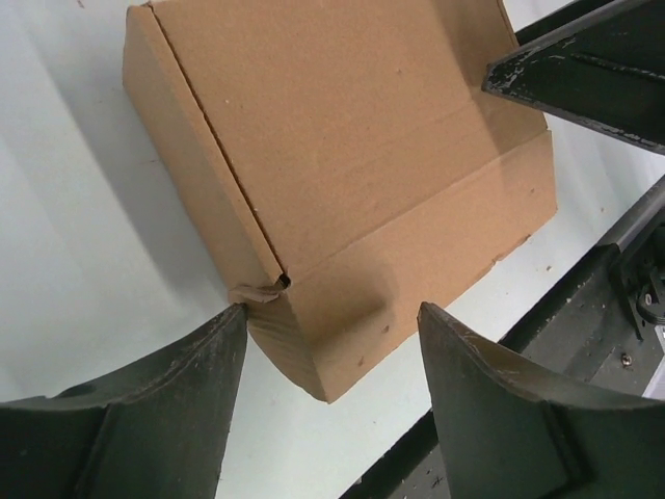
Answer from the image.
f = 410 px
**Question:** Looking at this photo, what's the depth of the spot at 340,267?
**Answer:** 0.142 metres.

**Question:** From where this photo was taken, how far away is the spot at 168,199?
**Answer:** 0.162 metres.

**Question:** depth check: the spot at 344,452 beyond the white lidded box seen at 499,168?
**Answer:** No white lidded box in view.

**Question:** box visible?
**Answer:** Yes.

